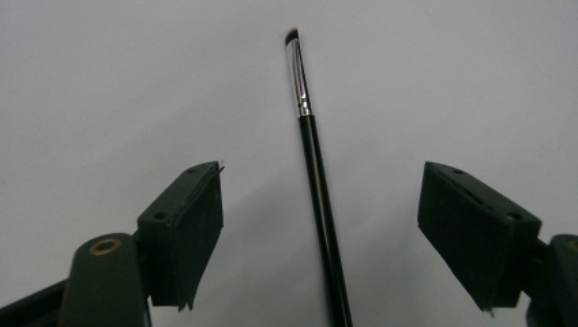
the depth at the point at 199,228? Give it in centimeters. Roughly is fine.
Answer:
I'd say 8 centimeters.
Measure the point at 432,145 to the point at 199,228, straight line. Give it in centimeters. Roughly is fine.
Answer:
It's about 11 centimeters.
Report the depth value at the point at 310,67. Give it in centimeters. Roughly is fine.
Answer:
It's about 15 centimeters away.
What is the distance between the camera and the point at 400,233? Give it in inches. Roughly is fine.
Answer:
5 inches, roughly.
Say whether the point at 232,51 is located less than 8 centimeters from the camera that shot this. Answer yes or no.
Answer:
no
